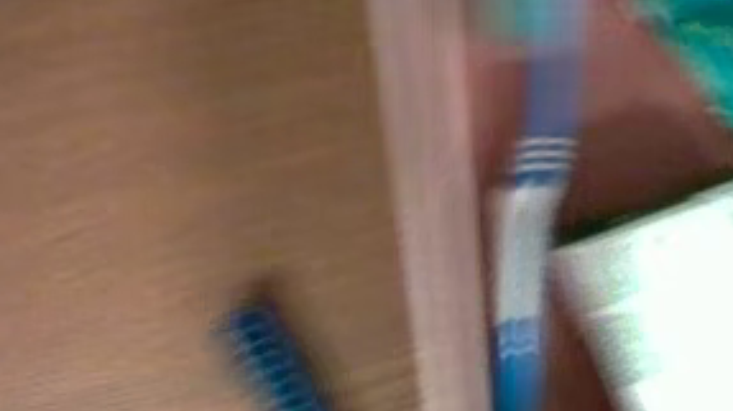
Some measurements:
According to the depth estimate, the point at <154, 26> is 247 millimeters from the camera.
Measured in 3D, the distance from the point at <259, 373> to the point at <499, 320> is 71 millimeters.
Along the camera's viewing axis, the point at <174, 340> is 255 millimeters out.
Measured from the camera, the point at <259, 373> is 250 millimeters away.
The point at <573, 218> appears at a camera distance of 232 millimeters.
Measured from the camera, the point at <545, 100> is 230 millimeters away.
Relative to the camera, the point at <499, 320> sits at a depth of 238 millimeters.
